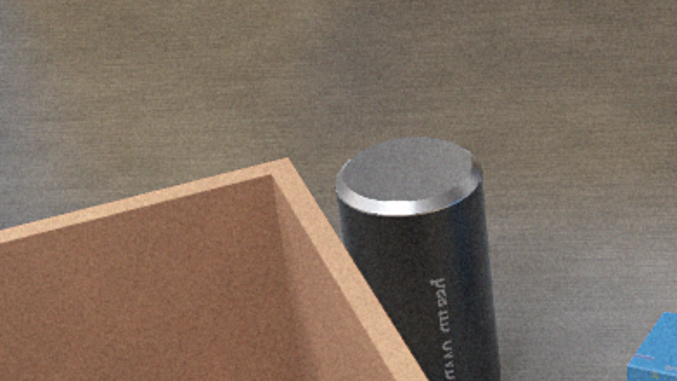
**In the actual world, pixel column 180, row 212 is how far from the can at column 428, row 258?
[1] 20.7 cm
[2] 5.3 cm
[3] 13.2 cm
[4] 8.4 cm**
[1] 20.7 cm

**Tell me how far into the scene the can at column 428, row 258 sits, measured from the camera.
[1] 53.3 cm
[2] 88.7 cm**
[2] 88.7 cm

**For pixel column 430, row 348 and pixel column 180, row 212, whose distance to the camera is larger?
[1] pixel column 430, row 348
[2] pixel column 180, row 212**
[1] pixel column 430, row 348

